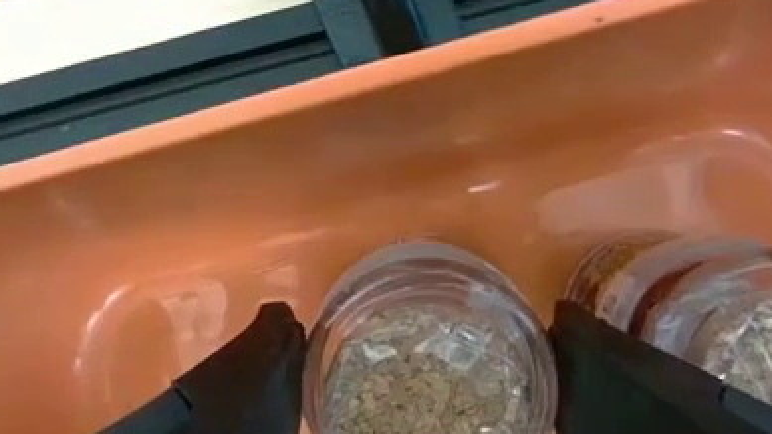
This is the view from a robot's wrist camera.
The move that takes the tool tip to the orange bin at <751, 100>, in its own frame, is 6.3 cm to the right, 3.7 cm up and 2.5 cm forward.
From the fingertips, the distance to the jar at <429, 369> comes to 2.1 cm.
